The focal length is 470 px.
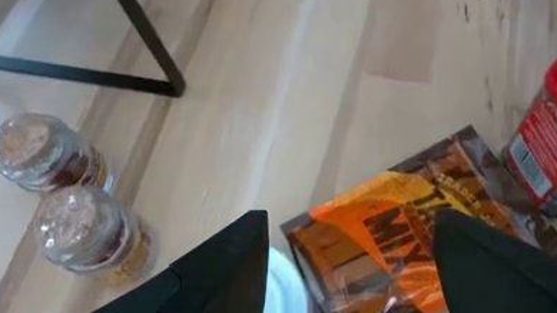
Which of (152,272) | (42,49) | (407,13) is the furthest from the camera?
(42,49)

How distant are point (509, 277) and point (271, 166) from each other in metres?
0.21

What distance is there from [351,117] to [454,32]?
9.4cm

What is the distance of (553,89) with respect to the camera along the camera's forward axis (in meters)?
0.19

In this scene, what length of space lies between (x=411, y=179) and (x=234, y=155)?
4.18 inches

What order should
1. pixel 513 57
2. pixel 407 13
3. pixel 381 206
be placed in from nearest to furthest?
1. pixel 381 206
2. pixel 513 57
3. pixel 407 13

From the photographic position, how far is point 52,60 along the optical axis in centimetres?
34.5

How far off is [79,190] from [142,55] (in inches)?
5.57

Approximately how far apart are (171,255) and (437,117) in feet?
0.57

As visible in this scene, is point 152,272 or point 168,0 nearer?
point 152,272

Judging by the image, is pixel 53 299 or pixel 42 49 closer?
pixel 53 299

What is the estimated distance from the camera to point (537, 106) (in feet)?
0.66

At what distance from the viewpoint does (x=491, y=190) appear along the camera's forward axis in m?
0.24

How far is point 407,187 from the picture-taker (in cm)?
24.8

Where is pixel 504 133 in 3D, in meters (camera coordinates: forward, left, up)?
(0.262, -0.131, 0.013)

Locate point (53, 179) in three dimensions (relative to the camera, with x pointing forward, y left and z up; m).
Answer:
(0.250, 0.119, -0.012)

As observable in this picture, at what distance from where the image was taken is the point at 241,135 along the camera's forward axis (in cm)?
29.0

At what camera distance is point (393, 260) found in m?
0.22

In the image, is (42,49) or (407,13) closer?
(407,13)

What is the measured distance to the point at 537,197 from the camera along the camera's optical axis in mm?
229

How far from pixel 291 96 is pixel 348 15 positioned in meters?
0.08

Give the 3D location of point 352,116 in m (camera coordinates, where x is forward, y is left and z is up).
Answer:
(0.283, -0.046, 0.025)

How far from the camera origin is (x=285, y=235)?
0.768 feet
